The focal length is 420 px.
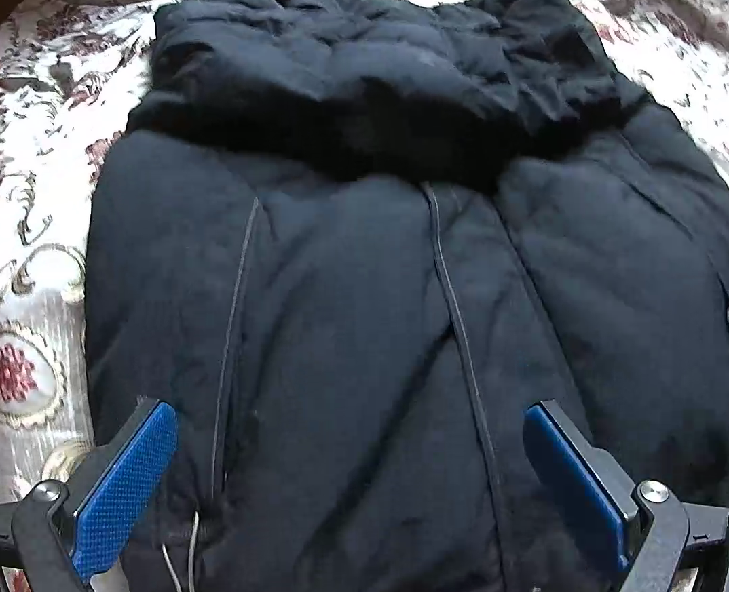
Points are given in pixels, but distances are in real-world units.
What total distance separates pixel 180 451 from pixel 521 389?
173 mm

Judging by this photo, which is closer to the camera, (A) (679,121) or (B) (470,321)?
(B) (470,321)

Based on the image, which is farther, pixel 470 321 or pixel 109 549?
pixel 470 321

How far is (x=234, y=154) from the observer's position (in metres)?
0.260

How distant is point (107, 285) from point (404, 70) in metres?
0.246

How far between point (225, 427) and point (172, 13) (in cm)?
39.9

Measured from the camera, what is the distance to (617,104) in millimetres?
304

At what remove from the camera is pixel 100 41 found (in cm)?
57.9

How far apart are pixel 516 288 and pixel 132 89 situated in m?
0.383

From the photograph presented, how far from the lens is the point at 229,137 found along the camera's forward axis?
0.262 m

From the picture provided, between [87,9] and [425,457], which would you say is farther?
[87,9]

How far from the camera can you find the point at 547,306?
231 millimetres

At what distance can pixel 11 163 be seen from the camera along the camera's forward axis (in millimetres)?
388

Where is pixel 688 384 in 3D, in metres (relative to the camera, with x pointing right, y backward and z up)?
(0.176, -0.172, -0.049)

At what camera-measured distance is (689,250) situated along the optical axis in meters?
0.217

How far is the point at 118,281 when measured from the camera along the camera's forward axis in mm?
203

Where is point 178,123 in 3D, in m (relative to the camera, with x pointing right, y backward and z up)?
(-0.131, -0.256, 0.122)

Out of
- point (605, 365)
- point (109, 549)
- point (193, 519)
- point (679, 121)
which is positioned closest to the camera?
point (109, 549)

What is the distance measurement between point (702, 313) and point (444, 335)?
0.165 m

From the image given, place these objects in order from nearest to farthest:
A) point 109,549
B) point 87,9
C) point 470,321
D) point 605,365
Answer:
point 109,549 < point 605,365 < point 470,321 < point 87,9

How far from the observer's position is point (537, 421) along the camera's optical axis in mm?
102

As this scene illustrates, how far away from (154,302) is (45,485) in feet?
0.488

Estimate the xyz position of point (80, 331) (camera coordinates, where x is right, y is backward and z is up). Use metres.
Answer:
(-0.171, -0.209, -0.023)
